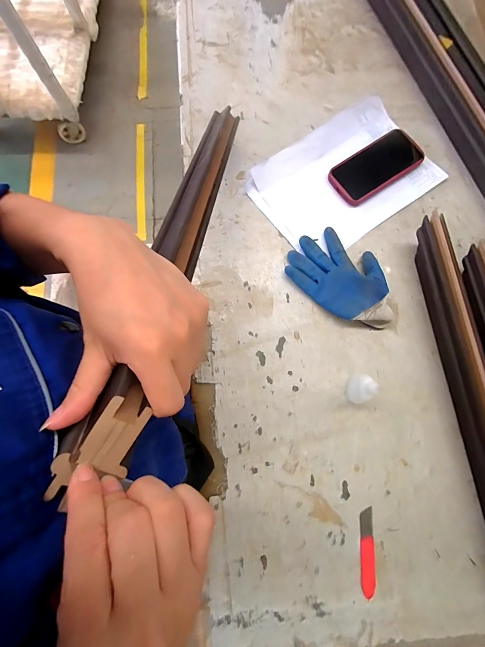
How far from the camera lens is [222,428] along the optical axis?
16.75 inches

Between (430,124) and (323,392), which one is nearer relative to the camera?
(323,392)

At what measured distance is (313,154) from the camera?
0.527 m

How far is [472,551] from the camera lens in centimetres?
40.4

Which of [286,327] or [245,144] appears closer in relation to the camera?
[286,327]

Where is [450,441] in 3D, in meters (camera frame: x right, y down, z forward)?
(0.313, 0.177, 0.434)

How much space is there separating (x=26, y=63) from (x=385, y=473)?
264.9cm

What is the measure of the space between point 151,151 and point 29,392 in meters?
2.174

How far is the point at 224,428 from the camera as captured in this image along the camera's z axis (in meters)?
0.426

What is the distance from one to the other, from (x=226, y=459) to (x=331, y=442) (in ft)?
0.516

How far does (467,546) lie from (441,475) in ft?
0.322

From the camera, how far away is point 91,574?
0.127 metres

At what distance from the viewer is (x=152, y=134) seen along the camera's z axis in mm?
1941

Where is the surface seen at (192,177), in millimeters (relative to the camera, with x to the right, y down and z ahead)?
(-63, -184, 365)

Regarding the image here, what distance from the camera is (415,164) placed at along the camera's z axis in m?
0.515

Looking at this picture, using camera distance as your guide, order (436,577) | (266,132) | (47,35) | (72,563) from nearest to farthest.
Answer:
(72,563)
(436,577)
(266,132)
(47,35)

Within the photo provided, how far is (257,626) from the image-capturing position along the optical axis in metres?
0.387

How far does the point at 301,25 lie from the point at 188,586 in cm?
89.9

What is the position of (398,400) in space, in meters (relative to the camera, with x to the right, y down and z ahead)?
(0.238, 0.117, 0.441)

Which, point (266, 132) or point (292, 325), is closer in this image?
point (292, 325)

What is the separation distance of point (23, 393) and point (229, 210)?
1.428 feet

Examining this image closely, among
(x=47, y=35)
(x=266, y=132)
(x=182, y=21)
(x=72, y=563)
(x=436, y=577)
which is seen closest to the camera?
(x=72, y=563)

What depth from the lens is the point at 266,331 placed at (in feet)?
1.526
